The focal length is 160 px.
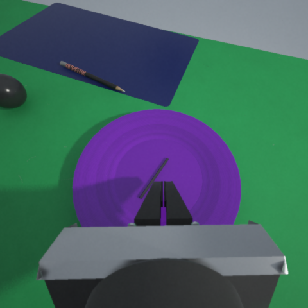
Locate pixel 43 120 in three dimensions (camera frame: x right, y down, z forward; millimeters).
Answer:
(-150, -46, 232)

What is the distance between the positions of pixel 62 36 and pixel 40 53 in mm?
62

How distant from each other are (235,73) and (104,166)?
27.9cm

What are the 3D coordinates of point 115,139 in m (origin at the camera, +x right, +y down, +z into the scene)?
(-0.046, -0.018, 0.204)

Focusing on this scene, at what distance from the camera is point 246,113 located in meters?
0.241

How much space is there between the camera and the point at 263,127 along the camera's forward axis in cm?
22.9

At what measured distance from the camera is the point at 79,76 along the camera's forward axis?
276mm

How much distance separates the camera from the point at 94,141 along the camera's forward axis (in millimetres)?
196

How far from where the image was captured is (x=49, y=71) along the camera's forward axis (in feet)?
0.919

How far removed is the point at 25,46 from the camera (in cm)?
31.2

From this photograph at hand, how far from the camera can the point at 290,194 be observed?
18.2cm

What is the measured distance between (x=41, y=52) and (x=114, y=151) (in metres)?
0.257

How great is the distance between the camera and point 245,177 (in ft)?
0.632

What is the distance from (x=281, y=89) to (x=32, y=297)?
422 mm

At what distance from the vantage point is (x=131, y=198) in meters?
0.178

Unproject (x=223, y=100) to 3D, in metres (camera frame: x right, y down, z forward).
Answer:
(0.113, -0.087, 0.255)
